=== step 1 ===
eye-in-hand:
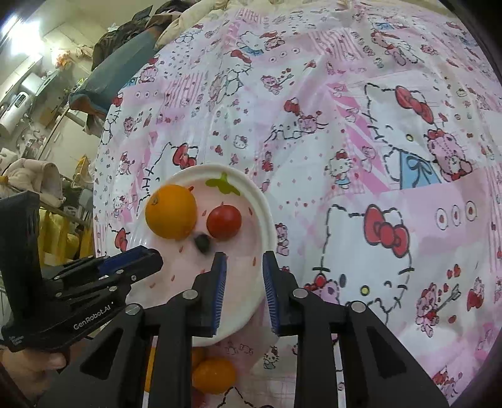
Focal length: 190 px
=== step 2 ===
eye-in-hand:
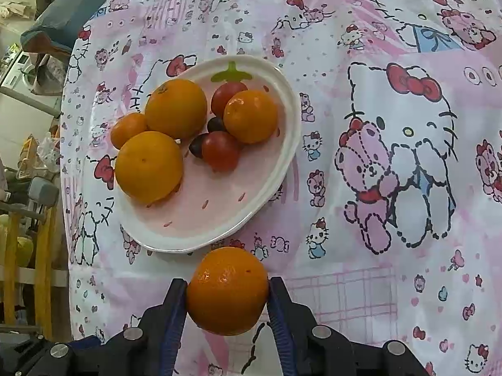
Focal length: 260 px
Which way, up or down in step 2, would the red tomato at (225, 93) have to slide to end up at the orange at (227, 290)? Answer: down
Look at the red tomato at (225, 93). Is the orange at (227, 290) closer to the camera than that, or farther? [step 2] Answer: closer
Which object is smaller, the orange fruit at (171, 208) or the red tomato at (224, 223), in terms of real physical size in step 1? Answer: the red tomato
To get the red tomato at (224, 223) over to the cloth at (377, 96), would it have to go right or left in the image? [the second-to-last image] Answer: right
